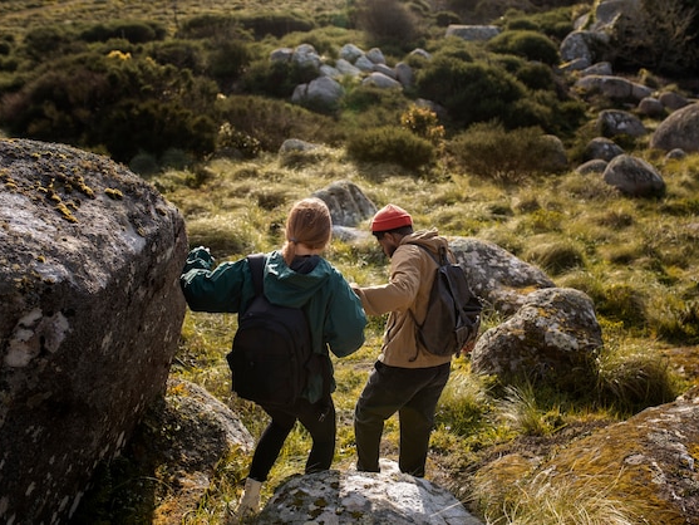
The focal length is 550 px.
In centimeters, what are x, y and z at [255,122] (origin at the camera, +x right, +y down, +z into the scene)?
(-227, -338, 1330)

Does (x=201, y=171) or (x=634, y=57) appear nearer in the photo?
(x=201, y=171)

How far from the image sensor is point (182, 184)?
9.94m

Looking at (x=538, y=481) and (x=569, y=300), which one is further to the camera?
(x=569, y=300)

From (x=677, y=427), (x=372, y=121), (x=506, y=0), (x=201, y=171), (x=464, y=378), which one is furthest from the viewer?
(x=506, y=0)

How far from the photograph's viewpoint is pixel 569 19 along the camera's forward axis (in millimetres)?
28202

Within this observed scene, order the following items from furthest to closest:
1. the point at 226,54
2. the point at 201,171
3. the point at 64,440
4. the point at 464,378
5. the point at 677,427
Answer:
the point at 226,54 > the point at 201,171 > the point at 464,378 > the point at 677,427 > the point at 64,440

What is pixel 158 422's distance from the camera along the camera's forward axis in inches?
111

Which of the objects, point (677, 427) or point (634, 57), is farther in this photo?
point (634, 57)

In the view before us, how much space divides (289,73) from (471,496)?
17.6 metres

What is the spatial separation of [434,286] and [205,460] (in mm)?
1477

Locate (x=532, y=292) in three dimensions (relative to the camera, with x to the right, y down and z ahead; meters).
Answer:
(1.84, 0.30, 5.42)

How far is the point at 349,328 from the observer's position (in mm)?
2230

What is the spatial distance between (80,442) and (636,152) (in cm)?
1445

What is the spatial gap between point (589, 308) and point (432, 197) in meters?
5.26

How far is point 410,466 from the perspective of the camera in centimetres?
291

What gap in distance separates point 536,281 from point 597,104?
14985 millimetres

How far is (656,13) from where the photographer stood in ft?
70.6

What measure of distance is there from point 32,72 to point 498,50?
698 inches

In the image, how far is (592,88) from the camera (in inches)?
767

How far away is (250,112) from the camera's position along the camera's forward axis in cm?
1357

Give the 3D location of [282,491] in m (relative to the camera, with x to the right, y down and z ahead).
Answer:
(-0.28, 0.96, 2.29)

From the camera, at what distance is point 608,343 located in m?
4.58
